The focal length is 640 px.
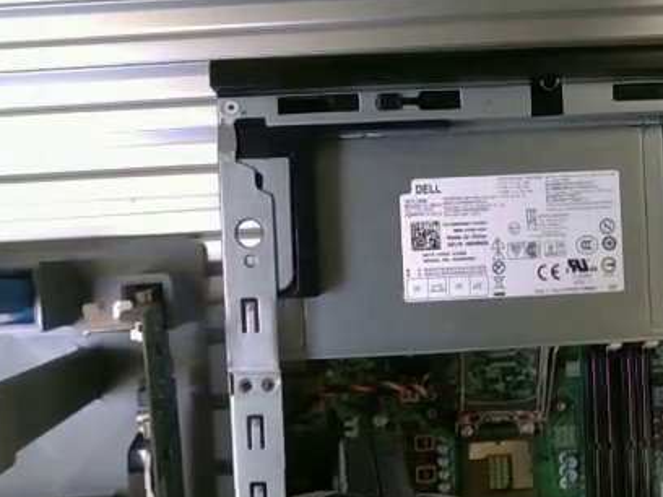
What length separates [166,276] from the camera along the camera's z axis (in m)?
0.34

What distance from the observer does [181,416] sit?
37.4cm

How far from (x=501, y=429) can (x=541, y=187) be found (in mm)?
189

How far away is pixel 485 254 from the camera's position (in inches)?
8.78

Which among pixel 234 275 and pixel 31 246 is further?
pixel 31 246

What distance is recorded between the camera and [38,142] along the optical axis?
14.77 inches

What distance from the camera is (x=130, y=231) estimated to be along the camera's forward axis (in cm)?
37.5

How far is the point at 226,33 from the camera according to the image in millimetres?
376

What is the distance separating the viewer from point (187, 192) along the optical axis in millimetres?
376

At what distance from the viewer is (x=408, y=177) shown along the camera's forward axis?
0.22 meters

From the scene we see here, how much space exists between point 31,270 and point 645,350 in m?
0.34

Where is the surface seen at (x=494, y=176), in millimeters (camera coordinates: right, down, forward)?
(56, -25, 223)

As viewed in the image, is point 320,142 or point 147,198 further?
point 147,198

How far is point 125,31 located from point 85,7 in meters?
0.03

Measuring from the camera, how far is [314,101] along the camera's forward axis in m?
0.21

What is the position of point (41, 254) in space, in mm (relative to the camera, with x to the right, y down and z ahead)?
(-170, 3, 373)

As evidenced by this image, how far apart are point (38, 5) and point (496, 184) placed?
0.984 feet

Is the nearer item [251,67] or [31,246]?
[251,67]

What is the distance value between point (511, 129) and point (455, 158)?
22 mm

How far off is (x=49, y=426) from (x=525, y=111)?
0.819 feet

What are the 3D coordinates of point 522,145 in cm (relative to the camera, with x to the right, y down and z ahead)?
(6.6, -3.6, 22.4)
